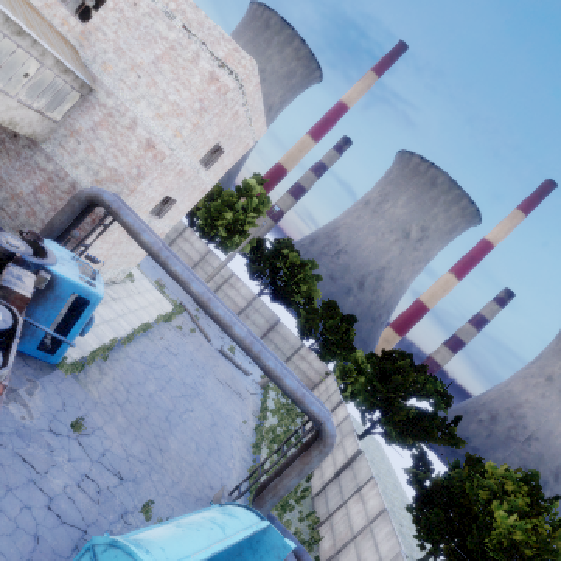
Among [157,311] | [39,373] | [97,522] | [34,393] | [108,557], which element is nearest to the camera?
[108,557]

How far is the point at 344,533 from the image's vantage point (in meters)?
22.1

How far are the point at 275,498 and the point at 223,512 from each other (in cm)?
456

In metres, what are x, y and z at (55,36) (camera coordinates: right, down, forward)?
(-7.76, -8.39, 15.84)

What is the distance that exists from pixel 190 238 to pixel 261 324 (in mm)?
9895

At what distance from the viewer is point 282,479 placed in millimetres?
17103

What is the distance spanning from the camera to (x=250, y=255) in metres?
54.2

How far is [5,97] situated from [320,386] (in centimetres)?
3452

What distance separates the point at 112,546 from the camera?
28.7ft

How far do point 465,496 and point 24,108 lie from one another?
22.9 metres

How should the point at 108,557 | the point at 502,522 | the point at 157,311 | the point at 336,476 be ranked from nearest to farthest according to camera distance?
the point at 108,557
the point at 502,522
the point at 336,476
the point at 157,311

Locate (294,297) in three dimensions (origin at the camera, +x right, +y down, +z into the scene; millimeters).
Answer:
(1080, 1551, 50048)

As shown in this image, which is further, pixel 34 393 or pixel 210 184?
pixel 210 184

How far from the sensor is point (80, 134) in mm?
18495

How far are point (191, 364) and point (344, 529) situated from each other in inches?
443

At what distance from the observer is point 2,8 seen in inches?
462

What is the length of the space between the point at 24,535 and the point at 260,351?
8569 millimetres

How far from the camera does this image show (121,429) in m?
16.8

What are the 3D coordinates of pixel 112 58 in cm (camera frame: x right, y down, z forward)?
(-659, -869, 1831)

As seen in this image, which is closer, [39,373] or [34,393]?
[34,393]

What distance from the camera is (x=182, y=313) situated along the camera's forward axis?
114 feet

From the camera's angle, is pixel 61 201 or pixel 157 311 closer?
pixel 61 201

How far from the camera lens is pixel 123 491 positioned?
14.3m
